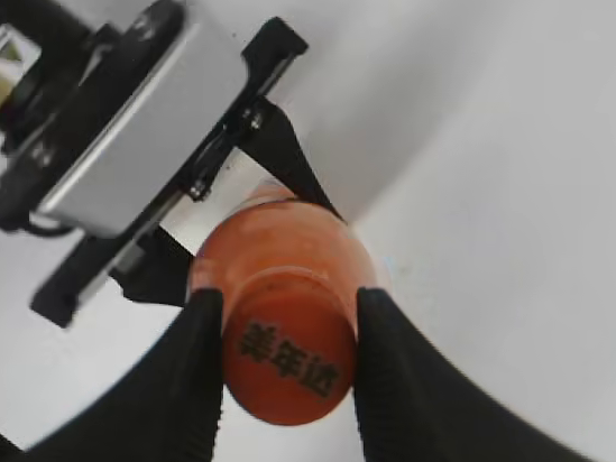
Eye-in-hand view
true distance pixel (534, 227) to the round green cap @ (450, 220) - Round green cap not found.
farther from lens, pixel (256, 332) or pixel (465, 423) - Pixel (256, 332).
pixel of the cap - (287, 356)
